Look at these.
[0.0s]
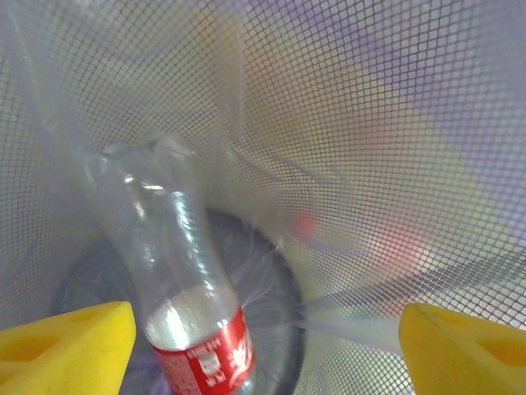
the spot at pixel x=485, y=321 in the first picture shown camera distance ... 7.7 cm
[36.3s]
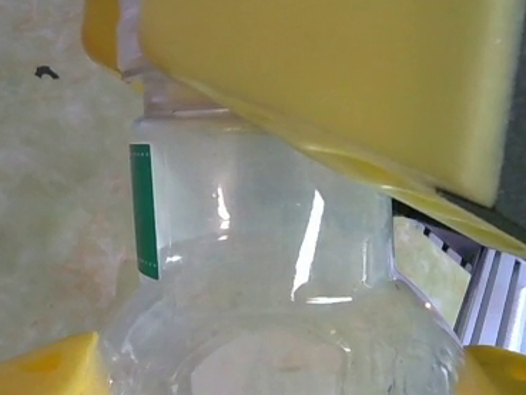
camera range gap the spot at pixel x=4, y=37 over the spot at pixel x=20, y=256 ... 10.1 cm
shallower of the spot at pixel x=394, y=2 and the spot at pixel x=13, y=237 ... the spot at pixel x=394, y=2
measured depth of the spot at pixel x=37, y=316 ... 42.0 cm
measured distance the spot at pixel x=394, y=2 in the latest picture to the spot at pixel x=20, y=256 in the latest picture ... 43.9 cm
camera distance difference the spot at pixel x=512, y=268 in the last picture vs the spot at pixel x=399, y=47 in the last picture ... 65.4 cm
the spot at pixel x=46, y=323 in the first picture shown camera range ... 7.5 cm
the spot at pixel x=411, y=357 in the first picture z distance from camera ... 8.7 cm
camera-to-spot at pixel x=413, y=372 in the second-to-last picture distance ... 8.7 cm
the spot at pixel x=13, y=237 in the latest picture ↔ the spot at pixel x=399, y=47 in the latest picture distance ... 44.6 cm
